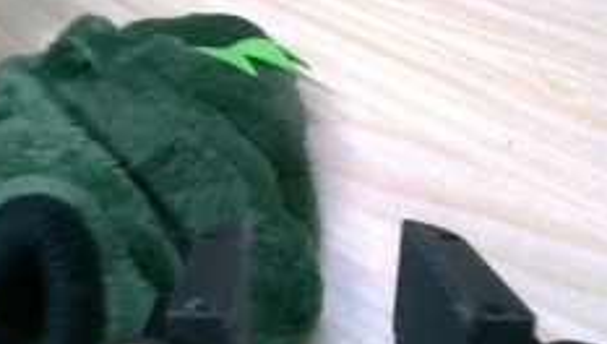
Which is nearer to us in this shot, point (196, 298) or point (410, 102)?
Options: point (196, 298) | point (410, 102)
point (196, 298)
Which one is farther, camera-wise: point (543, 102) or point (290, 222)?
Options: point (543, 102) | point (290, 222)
point (543, 102)
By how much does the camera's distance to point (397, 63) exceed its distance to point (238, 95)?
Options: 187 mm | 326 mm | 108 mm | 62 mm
62 mm
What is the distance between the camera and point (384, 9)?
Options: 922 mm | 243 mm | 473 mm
243 mm
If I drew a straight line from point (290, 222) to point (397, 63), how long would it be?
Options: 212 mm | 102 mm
102 mm
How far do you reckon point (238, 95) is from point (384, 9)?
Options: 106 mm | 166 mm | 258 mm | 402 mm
106 mm
